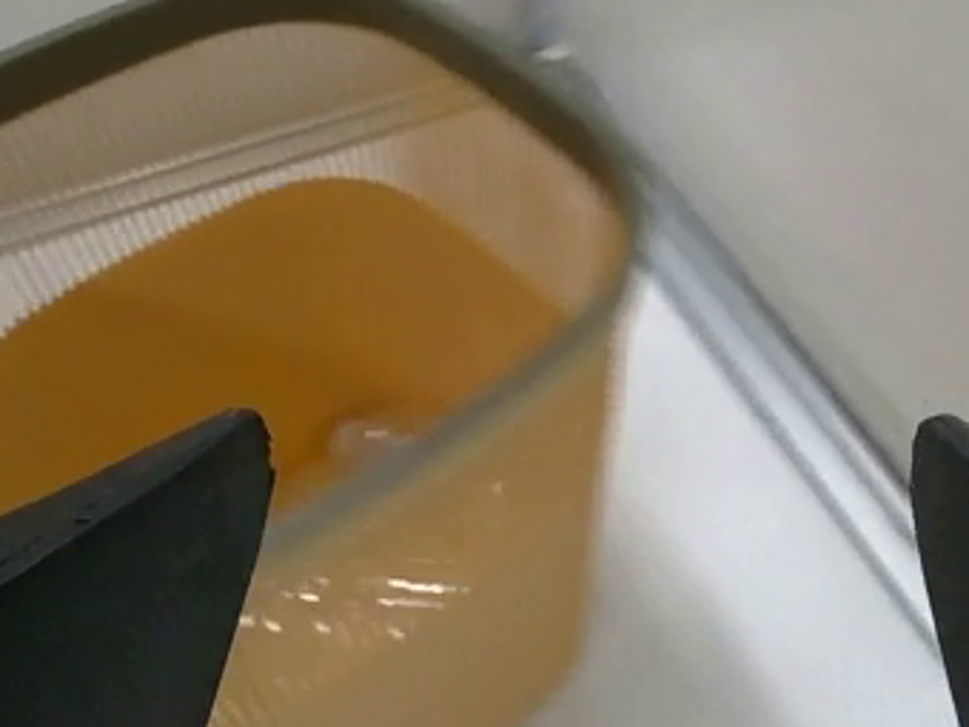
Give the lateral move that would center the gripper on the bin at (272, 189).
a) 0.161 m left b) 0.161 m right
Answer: a) 0.161 m left
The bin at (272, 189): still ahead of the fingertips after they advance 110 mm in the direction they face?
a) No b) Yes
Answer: b) Yes
